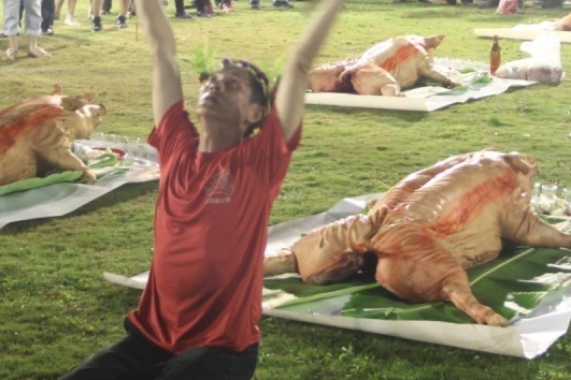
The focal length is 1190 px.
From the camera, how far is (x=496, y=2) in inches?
688

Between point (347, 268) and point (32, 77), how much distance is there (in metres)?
6.16

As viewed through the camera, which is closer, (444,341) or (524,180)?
(444,341)

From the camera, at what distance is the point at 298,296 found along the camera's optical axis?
5228mm

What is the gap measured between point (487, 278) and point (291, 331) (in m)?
1.00

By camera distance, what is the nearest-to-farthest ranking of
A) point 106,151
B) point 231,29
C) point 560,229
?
point 560,229
point 106,151
point 231,29

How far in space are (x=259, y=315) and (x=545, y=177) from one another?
11.9ft

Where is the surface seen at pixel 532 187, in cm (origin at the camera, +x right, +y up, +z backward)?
(127, 1, -611)

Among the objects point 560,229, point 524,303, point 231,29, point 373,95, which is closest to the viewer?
point 524,303

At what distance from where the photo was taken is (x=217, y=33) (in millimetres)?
13685

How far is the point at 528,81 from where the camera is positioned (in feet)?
34.9

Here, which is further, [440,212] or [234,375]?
[440,212]

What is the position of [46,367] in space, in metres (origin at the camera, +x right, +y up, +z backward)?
(-0.90, -0.67, -4.60)

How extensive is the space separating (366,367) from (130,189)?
2947 millimetres

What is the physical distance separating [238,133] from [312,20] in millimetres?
476

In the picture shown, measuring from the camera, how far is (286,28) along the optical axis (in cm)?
1414

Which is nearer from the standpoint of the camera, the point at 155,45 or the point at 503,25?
the point at 155,45

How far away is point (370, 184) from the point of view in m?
7.20

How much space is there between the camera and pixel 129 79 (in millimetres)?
10843

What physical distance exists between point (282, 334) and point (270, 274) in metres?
0.59

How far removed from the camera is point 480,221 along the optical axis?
5433 mm

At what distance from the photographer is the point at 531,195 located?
6.00m

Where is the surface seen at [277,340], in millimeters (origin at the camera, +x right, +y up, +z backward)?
(-29, -605, -4854)
